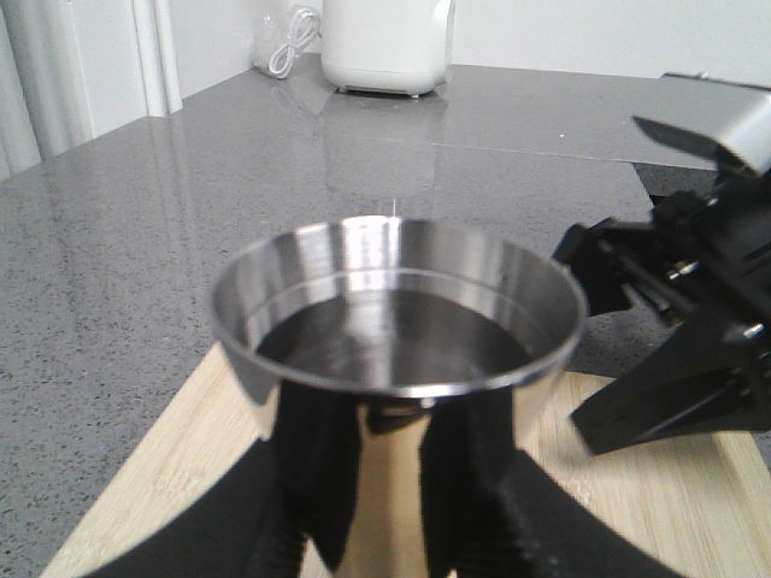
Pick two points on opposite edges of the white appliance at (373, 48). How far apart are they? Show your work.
Actual size ~ 20.3 cm
Endpoints: (322, 48), (451, 48)
Size in pixels = 451 - 322 = 129 px
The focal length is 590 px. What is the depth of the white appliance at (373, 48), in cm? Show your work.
Distance = focal length * actual size / size in pixels = 590 * 20.3 / 129 = 92.8 cm
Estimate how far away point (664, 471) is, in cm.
26.5
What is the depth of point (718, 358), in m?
0.22
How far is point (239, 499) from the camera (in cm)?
7.6
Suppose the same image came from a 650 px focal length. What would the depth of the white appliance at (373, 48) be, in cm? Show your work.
Distance = focal length * actual size / size in pixels = 650 * 20.3 / 129 = 102.3 cm
